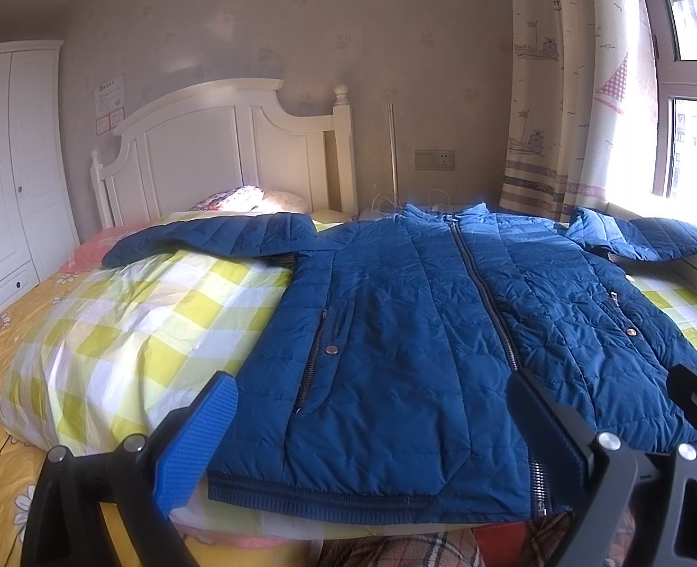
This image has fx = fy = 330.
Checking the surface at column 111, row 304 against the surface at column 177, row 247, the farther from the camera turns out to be the surface at column 177, row 247.
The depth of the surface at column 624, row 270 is 41cm.
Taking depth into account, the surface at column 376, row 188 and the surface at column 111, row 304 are 118cm apart.
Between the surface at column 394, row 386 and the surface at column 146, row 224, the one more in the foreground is the surface at column 394, row 386.
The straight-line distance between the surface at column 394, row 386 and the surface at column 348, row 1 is 151cm.
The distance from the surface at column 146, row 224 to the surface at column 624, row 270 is 186cm.
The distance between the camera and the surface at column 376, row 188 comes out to 139cm.
